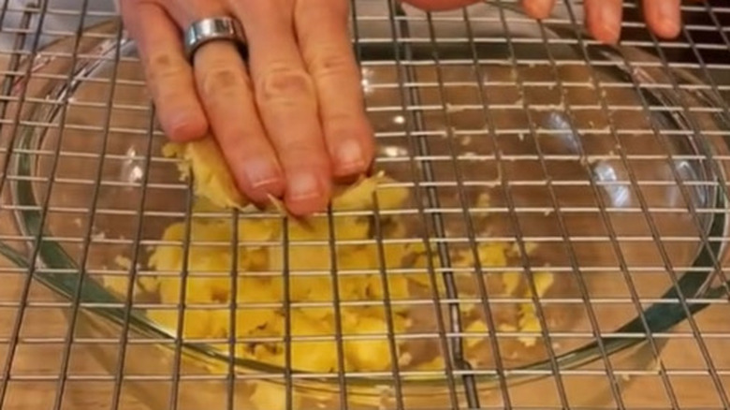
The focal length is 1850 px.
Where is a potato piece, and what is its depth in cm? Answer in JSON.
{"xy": [208, 171], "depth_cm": 66.7}
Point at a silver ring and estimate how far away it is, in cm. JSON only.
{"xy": [213, 34], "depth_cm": 69.5}
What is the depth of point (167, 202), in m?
0.694
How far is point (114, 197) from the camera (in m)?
0.710
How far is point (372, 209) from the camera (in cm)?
66.0
